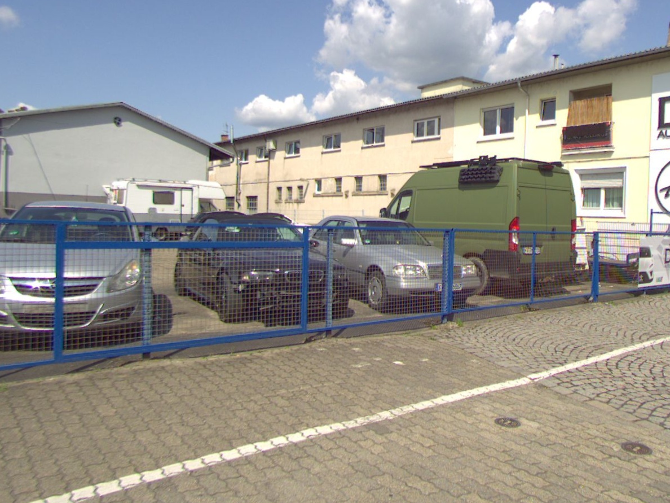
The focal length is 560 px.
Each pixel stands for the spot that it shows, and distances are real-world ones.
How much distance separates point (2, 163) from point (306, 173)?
16.4m

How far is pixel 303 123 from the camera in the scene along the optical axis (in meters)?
35.8

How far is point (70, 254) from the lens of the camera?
5144 millimetres

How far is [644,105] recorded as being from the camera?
18.6 m

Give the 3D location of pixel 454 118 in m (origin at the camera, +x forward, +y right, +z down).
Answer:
(25.97, 5.73, -6.08)

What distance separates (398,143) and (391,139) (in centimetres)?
55

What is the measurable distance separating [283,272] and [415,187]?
5.84 meters

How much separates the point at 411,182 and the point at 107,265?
764cm

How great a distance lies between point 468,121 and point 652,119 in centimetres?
857

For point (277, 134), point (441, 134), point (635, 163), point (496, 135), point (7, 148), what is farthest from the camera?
point (277, 134)

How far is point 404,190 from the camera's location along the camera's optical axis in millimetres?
12405

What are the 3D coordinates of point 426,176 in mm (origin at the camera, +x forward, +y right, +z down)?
(11881, 1979, -1547)

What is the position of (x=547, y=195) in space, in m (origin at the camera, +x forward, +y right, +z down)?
(10.31, 4.07, -1.03)

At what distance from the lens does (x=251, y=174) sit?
43.1m

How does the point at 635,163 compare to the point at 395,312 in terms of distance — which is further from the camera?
the point at 635,163

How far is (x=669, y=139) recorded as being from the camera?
1790 cm

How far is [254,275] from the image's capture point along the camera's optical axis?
23.4 ft

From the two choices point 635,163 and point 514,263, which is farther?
point 635,163

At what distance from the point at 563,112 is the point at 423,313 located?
17016 mm

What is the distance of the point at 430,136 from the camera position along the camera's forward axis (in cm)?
2760

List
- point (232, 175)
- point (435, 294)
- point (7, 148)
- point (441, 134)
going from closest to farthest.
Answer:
point (435, 294) < point (441, 134) < point (7, 148) < point (232, 175)

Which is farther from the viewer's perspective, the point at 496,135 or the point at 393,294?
the point at 496,135

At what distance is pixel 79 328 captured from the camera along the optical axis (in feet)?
18.7
